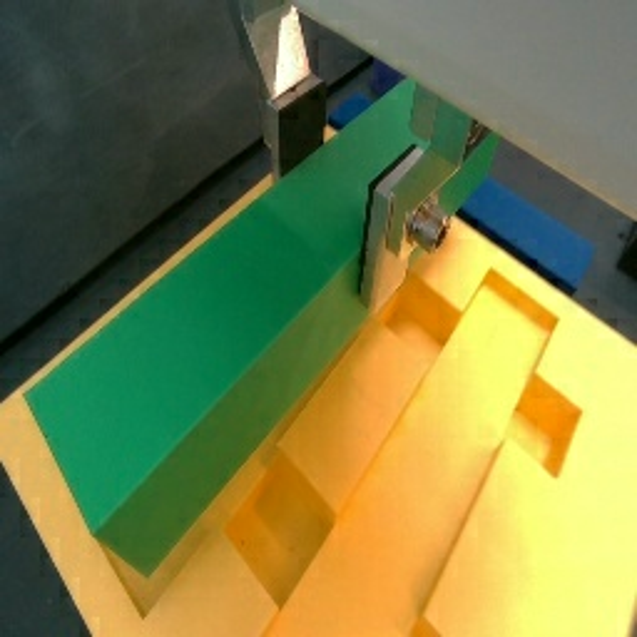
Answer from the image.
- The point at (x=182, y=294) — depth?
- 11.0 centimeters
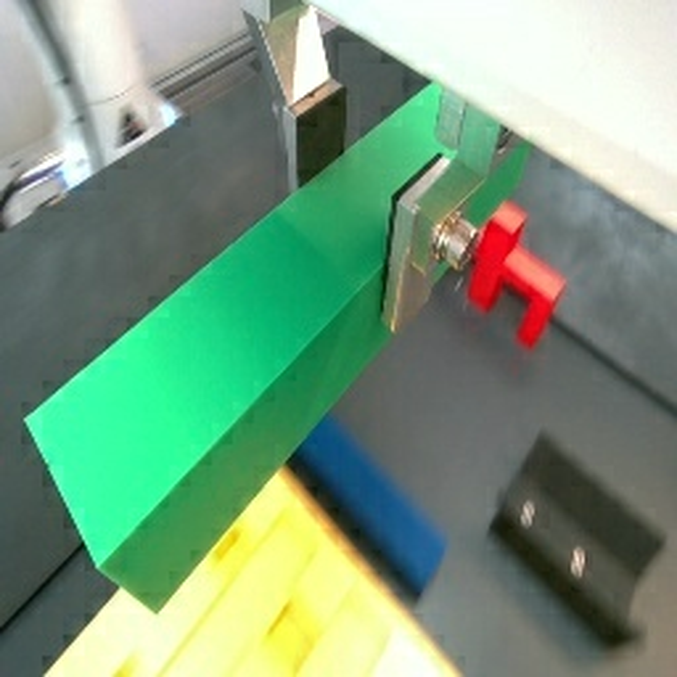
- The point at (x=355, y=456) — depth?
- 39.2 centimeters
